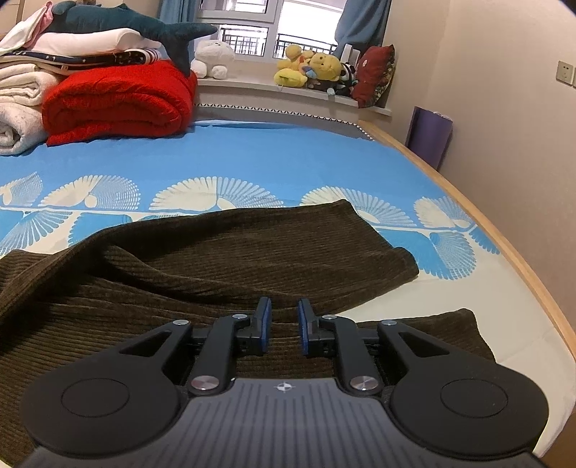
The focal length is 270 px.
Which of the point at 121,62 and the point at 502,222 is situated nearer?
the point at 121,62

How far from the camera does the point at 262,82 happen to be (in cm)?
134.0

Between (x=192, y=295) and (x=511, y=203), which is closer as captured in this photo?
(x=192, y=295)

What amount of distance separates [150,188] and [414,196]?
30.18 inches

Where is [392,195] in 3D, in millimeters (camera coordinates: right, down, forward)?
(316, -150, 765)

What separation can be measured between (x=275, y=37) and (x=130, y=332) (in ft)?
8.407

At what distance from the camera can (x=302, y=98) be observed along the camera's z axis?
139.4cm

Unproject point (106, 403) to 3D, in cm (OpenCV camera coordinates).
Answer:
(-4.1, 3.6, 4.3)

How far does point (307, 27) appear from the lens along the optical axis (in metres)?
1.850

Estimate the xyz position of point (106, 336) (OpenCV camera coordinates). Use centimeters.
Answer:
(-21.0, 10.6, 24.8)

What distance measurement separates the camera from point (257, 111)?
1342mm

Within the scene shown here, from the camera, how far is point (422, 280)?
1.596ft

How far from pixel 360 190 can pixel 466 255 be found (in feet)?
1.161

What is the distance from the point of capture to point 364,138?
50.16 inches

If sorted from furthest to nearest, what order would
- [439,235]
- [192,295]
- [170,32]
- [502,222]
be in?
[502,222] → [170,32] → [439,235] → [192,295]

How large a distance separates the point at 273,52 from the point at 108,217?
228.0cm

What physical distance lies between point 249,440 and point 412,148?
1.572 meters

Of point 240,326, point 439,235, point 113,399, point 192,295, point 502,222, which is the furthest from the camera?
point 502,222

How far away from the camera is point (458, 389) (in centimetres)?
4.9

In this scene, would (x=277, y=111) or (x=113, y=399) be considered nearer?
(x=113, y=399)

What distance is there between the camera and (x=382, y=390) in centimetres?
5.6

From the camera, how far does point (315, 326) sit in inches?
3.95

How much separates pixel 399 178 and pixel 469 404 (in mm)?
944
